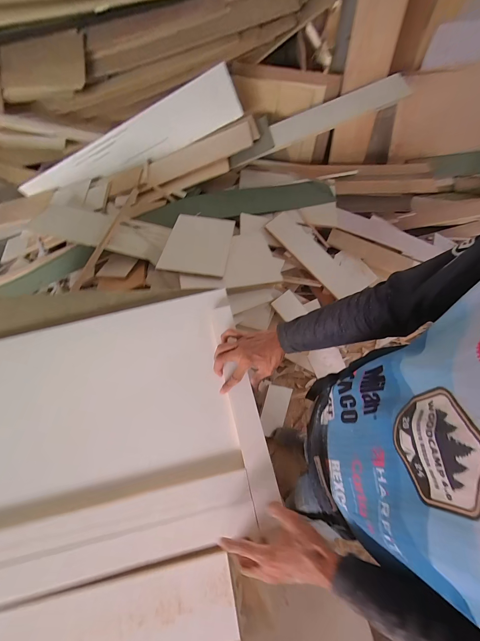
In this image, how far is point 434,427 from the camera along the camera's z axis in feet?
0.82

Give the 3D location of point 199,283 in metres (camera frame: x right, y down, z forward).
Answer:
(-0.156, -0.140, 1.100)

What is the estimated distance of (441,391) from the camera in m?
0.25

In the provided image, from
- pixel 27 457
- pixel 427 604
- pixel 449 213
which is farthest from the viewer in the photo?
pixel 449 213

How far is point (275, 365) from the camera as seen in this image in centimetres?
53.4

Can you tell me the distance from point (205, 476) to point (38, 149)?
2.09 meters

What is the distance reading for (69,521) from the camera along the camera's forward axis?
47.6cm

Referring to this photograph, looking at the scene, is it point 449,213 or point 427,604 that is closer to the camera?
point 427,604

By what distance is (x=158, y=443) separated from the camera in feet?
1.85

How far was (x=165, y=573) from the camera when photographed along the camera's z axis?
0.45 m

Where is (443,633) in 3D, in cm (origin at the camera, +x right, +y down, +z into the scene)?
(22.8, 34.9, 27.6)

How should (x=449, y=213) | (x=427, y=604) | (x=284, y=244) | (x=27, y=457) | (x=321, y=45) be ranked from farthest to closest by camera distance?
(x=321, y=45), (x=449, y=213), (x=284, y=244), (x=27, y=457), (x=427, y=604)

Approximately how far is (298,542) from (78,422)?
1.652 ft

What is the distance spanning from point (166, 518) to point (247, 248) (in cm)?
129.2

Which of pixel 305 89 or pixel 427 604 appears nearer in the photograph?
pixel 427 604

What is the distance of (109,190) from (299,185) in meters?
1.01

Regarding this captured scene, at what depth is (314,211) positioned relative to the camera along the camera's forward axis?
1.43 meters

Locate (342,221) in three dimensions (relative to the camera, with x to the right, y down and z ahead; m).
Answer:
(0.540, -0.512, 1.444)

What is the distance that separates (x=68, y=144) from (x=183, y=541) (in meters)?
2.08

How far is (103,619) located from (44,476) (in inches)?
10.36

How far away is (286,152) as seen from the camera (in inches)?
58.25

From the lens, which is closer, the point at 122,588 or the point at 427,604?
the point at 427,604

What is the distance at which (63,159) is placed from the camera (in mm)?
1797
